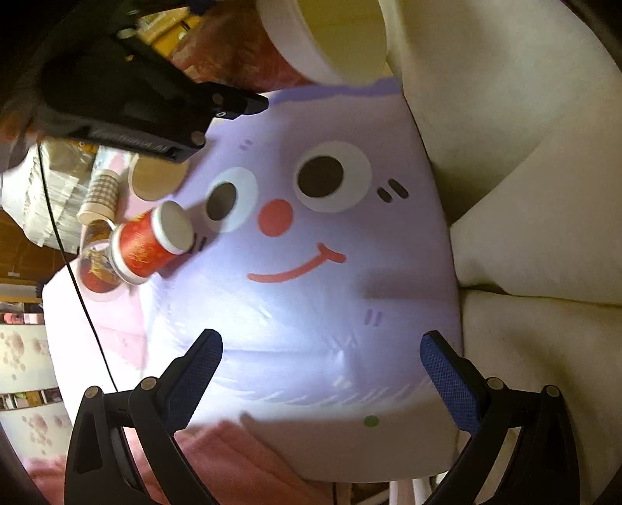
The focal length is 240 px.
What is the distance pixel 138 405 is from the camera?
47 mm

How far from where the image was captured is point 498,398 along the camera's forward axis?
0.05 metres

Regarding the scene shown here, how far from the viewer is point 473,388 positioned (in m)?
0.06

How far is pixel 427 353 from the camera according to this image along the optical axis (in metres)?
0.10

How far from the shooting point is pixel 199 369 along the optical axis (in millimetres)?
80

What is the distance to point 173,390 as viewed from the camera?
0.197ft

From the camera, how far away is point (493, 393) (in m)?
0.06

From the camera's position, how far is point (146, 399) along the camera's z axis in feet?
0.17
